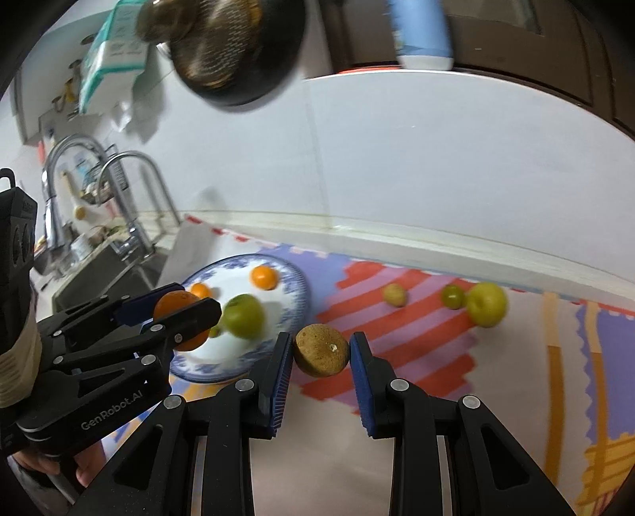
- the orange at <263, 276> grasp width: 3.8 centimeters
